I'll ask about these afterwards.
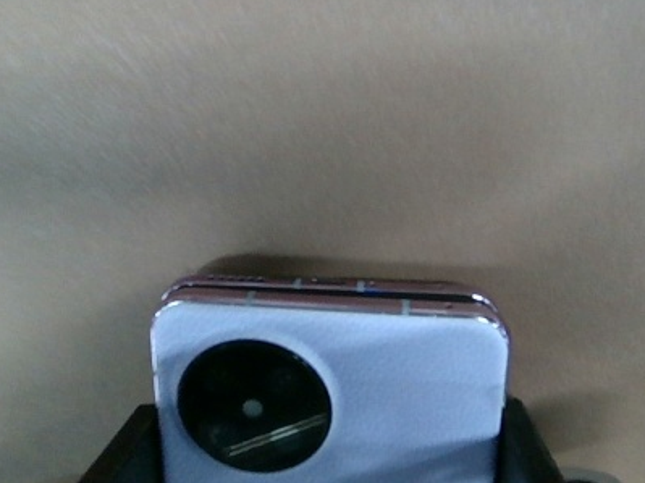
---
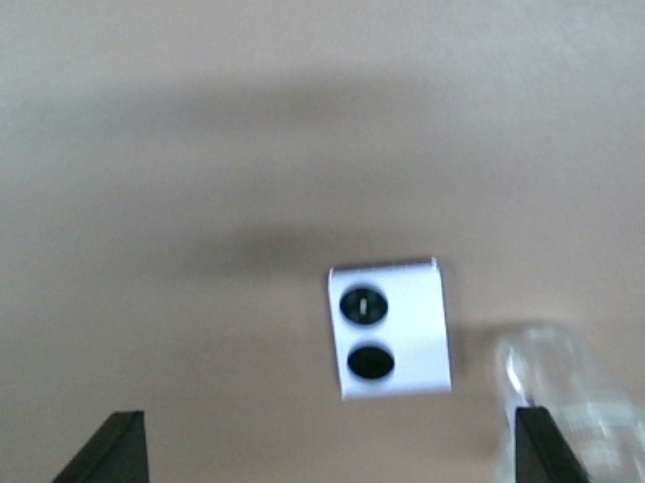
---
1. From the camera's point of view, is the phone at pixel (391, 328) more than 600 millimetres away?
no
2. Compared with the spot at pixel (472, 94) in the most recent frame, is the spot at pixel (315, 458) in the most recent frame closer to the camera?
no
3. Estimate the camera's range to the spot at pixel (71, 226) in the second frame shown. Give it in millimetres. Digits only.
437
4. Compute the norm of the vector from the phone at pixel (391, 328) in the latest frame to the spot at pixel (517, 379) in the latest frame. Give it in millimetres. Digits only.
91
